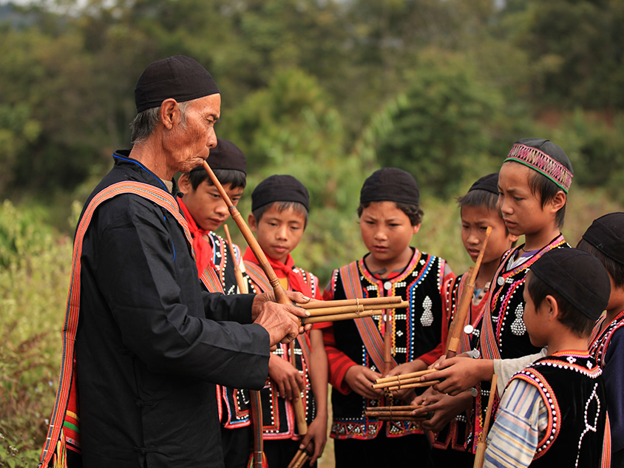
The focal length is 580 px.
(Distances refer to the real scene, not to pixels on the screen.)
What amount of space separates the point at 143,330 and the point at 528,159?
1698mm

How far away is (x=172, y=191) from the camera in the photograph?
7.55 ft

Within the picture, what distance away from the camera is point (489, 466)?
1.95 metres

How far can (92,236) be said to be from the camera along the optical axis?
6.47 feet

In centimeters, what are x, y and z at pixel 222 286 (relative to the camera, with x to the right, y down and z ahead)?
(-44, 26, 283)

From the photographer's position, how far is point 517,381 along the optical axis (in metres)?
1.95

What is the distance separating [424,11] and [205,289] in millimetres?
30231

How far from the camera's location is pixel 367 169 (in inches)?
483

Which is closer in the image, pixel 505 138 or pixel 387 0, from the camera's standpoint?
pixel 505 138

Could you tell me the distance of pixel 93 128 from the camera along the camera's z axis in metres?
29.0

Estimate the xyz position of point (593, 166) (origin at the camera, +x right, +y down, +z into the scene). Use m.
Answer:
(10.17, -2.43, 20.73)

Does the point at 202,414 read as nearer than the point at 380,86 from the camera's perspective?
Yes

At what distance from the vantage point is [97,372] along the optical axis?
1989 mm

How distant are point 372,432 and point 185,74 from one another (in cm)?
199

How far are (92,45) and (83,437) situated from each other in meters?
32.4

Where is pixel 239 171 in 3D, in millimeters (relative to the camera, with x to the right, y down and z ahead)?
(-385, -332, 3046)

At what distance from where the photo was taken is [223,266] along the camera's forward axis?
2901mm

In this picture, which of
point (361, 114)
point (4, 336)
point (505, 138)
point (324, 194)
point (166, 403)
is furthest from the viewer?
point (361, 114)

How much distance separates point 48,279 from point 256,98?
52.1ft

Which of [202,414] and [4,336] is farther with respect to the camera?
[4,336]

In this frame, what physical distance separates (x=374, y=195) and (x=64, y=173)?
30.2m

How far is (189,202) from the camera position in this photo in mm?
2951

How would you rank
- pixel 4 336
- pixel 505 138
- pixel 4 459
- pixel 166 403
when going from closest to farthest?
pixel 166 403
pixel 4 459
pixel 4 336
pixel 505 138
